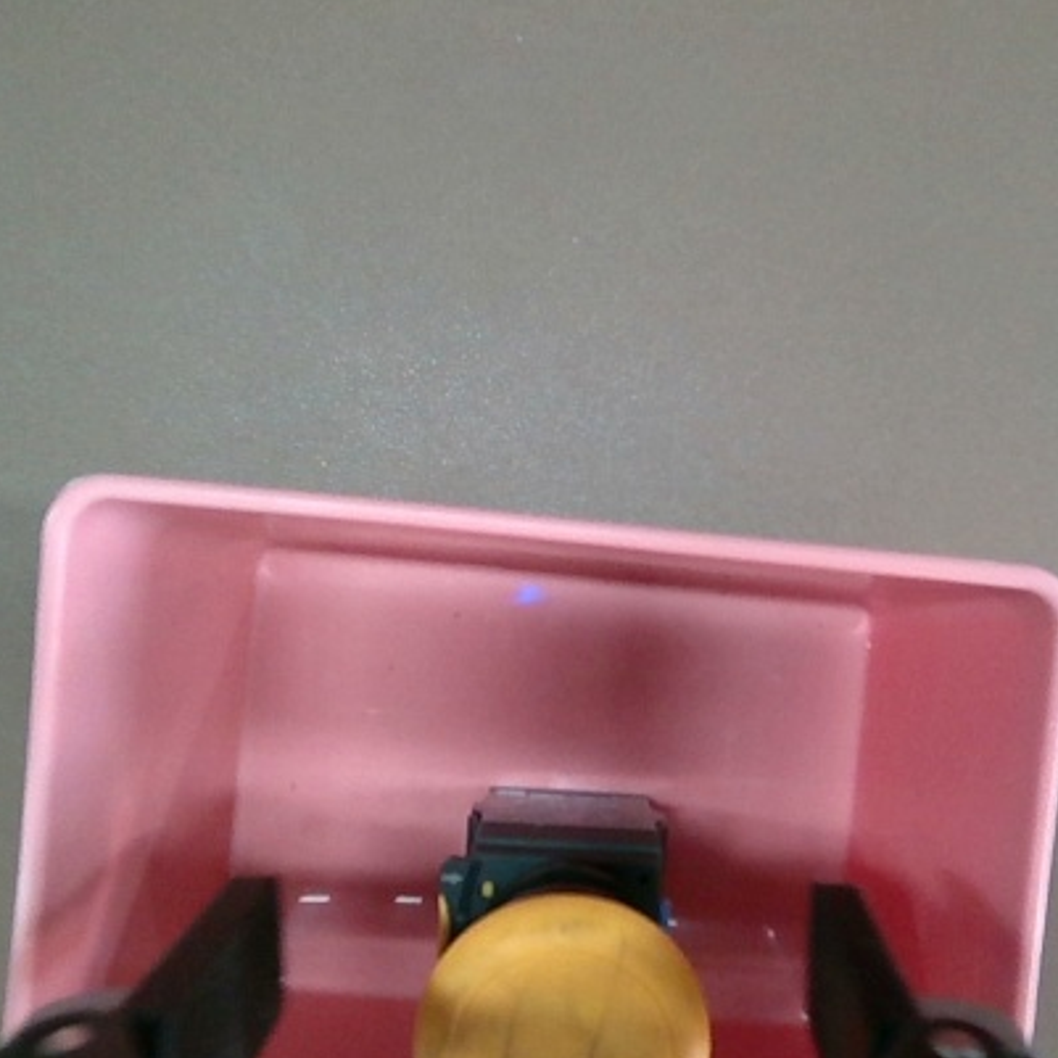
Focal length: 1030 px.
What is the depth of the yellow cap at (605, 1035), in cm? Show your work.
Actual size ≈ 3.8 cm
Opposite edges: (415, 1035), (708, 1035)
Size in the image = 708 - 415 = 293 px
Depth = focal length × actual size / size in the image = 1030 × 3.8 / 293 = 13.4 cm
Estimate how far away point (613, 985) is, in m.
0.131
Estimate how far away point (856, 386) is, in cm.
21.7
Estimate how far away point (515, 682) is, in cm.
21.3
